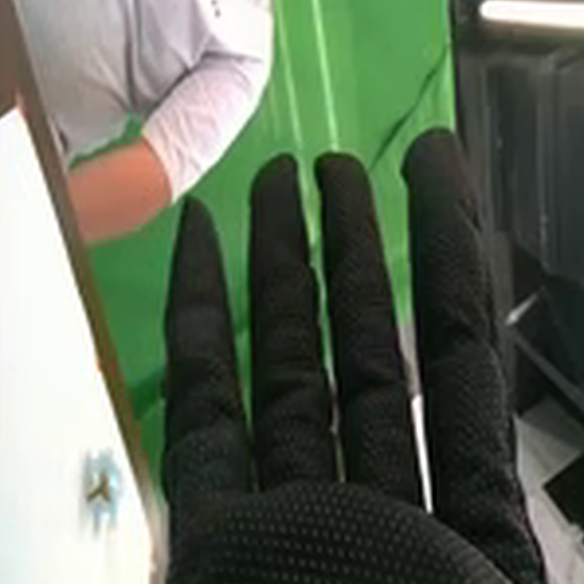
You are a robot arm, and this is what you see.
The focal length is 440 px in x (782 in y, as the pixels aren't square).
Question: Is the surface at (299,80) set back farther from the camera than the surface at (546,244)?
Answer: No

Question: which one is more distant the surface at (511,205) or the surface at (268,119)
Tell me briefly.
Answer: Farther: the surface at (511,205)

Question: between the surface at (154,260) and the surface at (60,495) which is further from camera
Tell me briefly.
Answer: I'd go with the surface at (154,260).

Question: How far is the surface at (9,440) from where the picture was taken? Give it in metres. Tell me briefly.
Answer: It's roughly 0.29 metres from the lens.

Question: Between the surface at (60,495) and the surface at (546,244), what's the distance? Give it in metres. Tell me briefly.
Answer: Approximately 2.53 metres.

